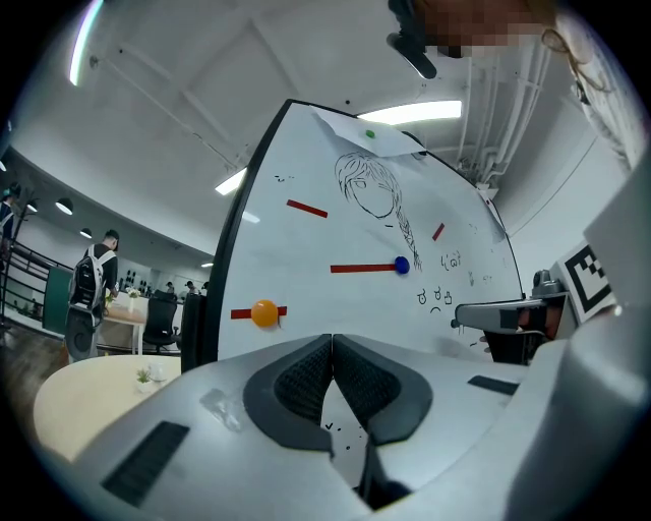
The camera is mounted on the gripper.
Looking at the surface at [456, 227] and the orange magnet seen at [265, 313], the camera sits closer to the orange magnet seen at [265, 313].
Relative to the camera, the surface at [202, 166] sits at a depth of 1.981 m.
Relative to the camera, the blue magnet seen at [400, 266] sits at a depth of 0.228 m.
